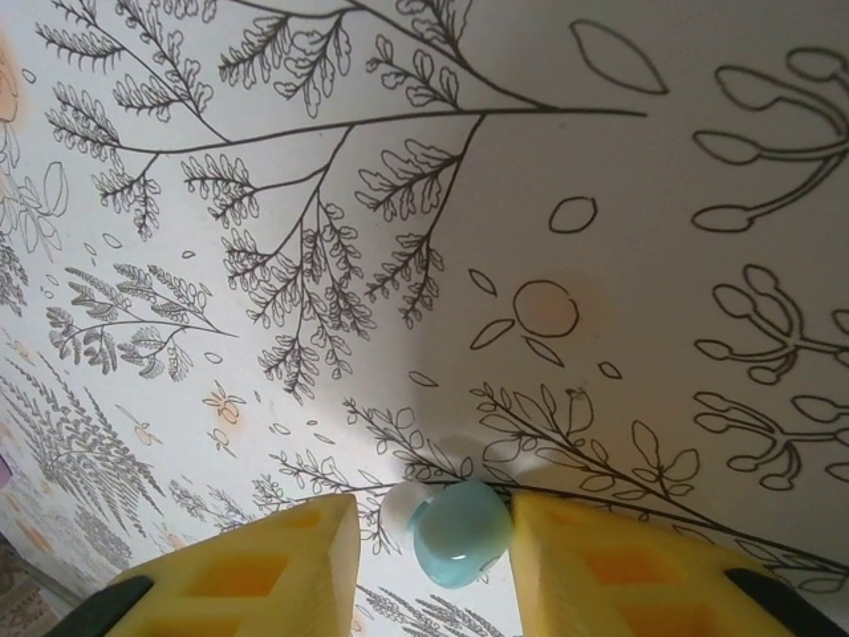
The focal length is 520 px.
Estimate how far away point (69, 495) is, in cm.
28.3
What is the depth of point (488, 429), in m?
0.086
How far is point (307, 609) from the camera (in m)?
0.059
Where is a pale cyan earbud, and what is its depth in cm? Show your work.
Position in the image: (458, 527)
Edge pixels: (412, 483), (491, 564)
Size in pixels = sqrt((491 - 412)^2 + (564 - 483)^2) = 113 px
True size: about 2.1 cm
Distance from the camera = focal length * true size / size in pixels = 520 * 2.1 / 113 = 9.7 cm
